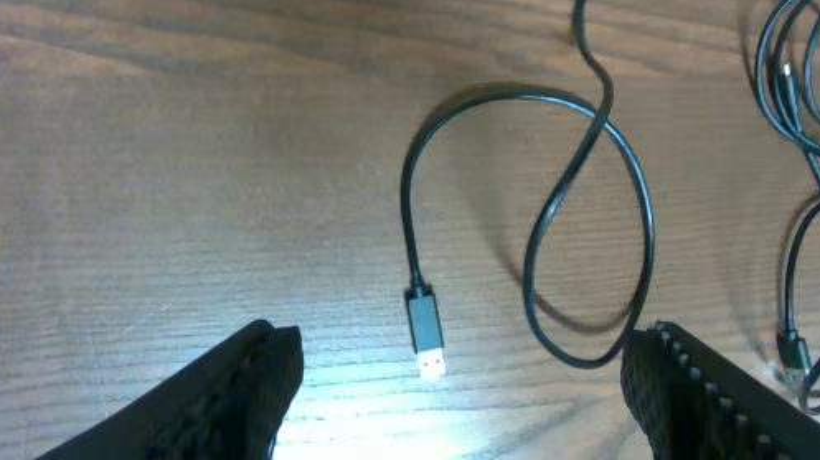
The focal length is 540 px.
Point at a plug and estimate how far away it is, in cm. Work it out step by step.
Position in the image: (426, 335)
Edge pixels: (419, 287), (434, 377)
Apparent span = sqrt((434 - 419)^2 + (377 - 287)^2) = 91 px
Physical span: about 4.6 cm
Distance from the camera = focal length * physical span / apparent span = 540 * 4.6 / 91 = 27.3 cm
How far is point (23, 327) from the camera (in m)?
0.219
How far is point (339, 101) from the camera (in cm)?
26.3
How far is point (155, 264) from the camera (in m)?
0.235
